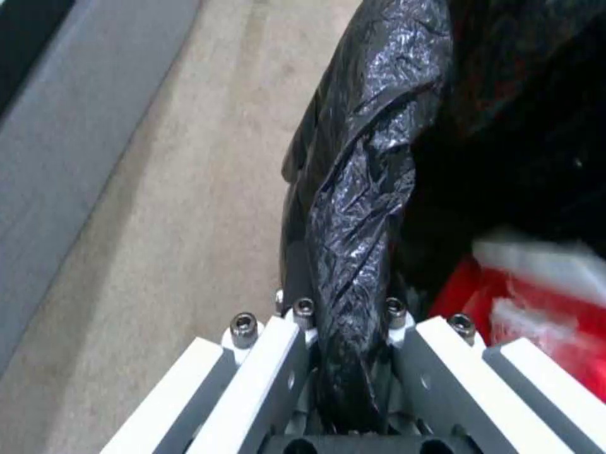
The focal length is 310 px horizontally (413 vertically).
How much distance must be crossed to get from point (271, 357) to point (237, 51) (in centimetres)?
67.8

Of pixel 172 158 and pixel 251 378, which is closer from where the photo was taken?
pixel 251 378

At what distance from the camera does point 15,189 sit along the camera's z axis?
1.245ft

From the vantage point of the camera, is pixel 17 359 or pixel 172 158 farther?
pixel 172 158

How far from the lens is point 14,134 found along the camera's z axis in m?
0.361

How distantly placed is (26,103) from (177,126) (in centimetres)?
24.1

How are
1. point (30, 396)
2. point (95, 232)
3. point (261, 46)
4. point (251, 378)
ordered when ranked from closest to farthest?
point (251, 378) < point (30, 396) < point (95, 232) < point (261, 46)

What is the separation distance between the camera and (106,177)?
53.6cm

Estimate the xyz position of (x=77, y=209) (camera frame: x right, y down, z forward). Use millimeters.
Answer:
(-362, -26, 486)

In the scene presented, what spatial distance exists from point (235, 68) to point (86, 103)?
0.286 m

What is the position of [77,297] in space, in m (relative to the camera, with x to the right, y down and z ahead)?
(-0.343, 0.076, 0.462)

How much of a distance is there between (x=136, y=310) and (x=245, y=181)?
226mm

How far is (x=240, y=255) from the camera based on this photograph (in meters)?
0.483

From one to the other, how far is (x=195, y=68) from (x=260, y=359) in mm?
670

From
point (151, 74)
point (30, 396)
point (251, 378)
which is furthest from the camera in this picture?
point (151, 74)

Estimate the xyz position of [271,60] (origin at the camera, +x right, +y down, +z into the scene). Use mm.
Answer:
(-71, -269, 652)

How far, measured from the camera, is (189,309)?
1.482 feet

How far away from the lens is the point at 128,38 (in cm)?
50.8

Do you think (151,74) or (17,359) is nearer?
(17,359)

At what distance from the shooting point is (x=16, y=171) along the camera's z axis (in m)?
0.376

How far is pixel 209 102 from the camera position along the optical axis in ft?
1.999

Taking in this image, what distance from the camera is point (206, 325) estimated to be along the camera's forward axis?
441mm

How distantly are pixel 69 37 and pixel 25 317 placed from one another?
0.299m
